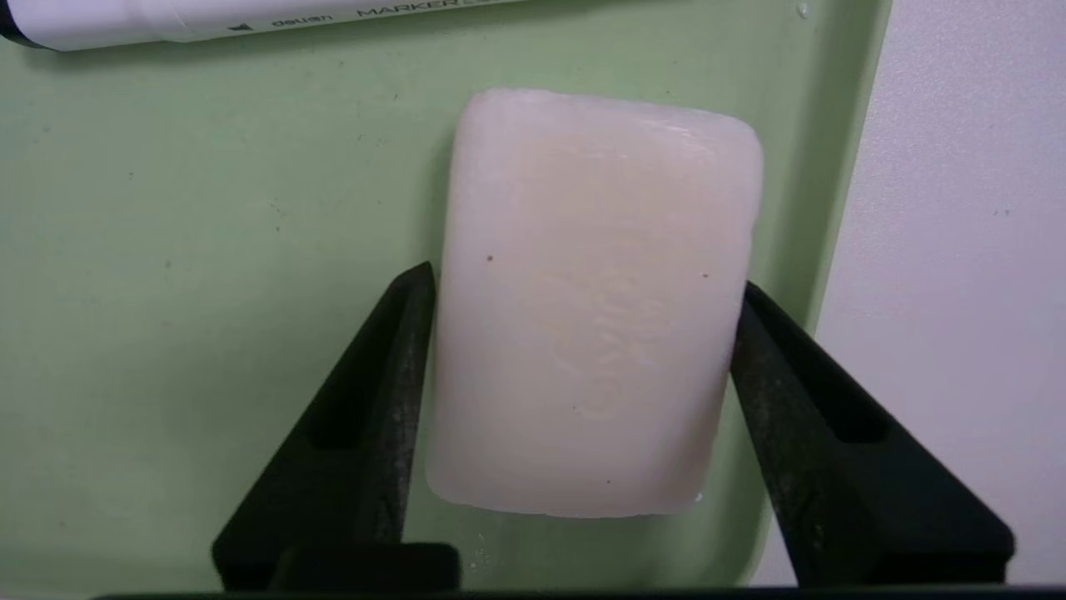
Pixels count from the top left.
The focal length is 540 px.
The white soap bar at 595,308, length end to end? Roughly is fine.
8 centimeters
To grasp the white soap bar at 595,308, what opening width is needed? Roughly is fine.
6 centimeters
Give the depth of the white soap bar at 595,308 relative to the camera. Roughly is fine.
10 centimeters
